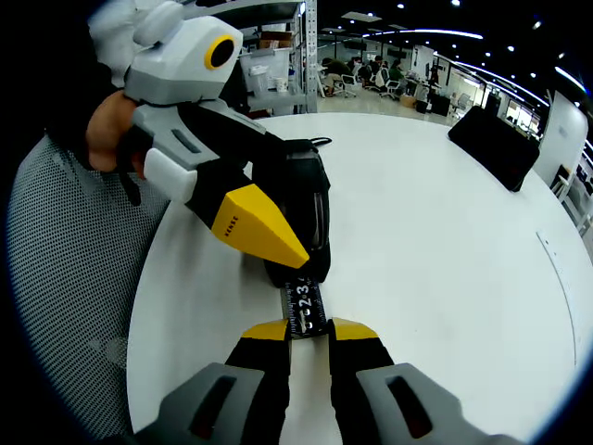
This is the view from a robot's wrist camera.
How wide do my fingers need to spread to hold the black tape measure located at (301, 296)? Tell me briefly.
Something like 23 millimetres.
